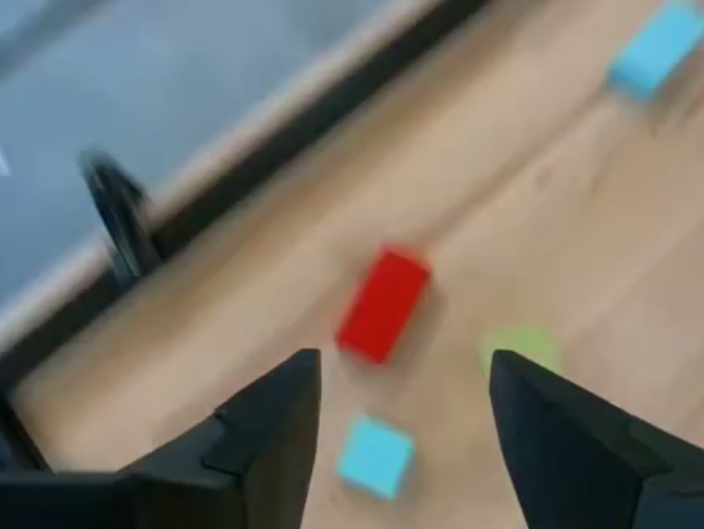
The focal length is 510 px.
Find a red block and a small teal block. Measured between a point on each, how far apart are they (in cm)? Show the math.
Red block: at (384, 306), depth ≈ 26.1 cm
Small teal block: at (377, 456), depth ≈ 24.4 cm
Difference across the image ≈ 7.1 cm
Depth difference = 26.1 − 24.4 = 1.7 cm
Straight-line distance = √(difference across the image² + depth difference²) = √(7.1² + 1.7²) = 7.3 cm
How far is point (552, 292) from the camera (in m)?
0.269
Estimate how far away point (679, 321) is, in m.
0.260
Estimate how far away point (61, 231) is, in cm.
117.5
